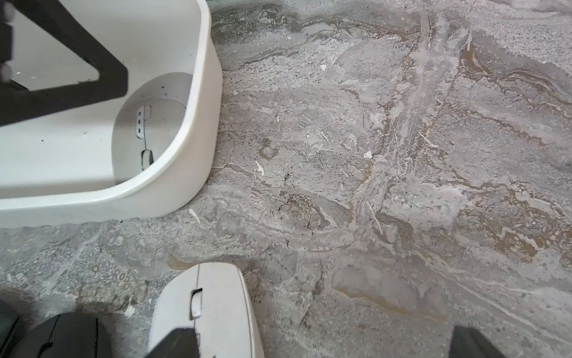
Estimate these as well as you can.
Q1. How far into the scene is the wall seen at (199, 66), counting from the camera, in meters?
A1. Depth: 0.215 meters.

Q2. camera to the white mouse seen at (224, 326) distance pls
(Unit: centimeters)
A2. Roughly 19.3 centimeters from the viewpoint.

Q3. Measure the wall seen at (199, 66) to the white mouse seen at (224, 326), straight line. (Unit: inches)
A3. It's about 5.6 inches.

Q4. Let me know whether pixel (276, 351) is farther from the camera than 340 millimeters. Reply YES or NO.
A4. NO

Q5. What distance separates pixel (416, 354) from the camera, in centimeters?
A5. It's about 19.1 centimeters away.

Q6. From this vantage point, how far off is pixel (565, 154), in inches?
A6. Close to 8.4 inches.

